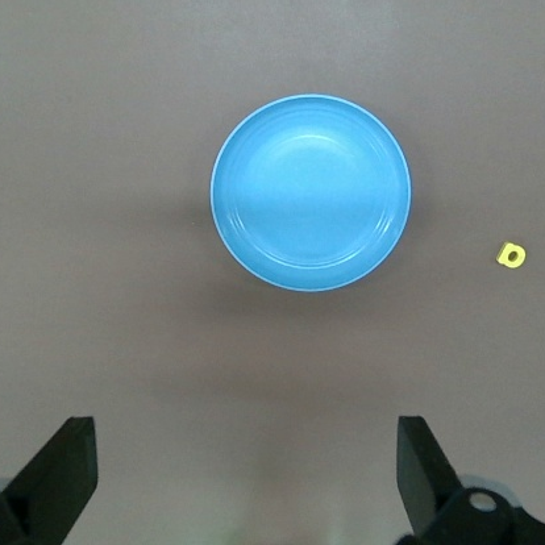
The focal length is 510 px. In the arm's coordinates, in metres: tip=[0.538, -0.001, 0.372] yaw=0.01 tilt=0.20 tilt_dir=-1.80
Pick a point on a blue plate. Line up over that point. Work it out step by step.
Blue plate: at (310, 175)
Going straight down, the gripper lands at: (287, 193)
Error right in the picture: about 0.023 m
Error up in the picture: about 0.017 m
Picture right, in the arm's axes = (cos(yaw), sin(yaw)) = (cos(0.01), sin(0.01)) = (1.000, 0.010)
Picture up, in the arm's axes = (-sin(yaw), cos(yaw)) = (-0.010, 1.000)
Move = error right * picture right + error up * picture up = 0.023 * (1.000, 0.010) + 0.017 * (-0.010, 1.000) = (0.023, 0.017) m
New position = tip + move = (0.538, -0.001) + (0.023, 0.017) = (0.561, 0.016) m
Length of the move = sqrt(0.023^2 + 0.017^2) = 0.029 m
Lined up before the move (within 0.02 m)? 0.029 >= 0.02, so no
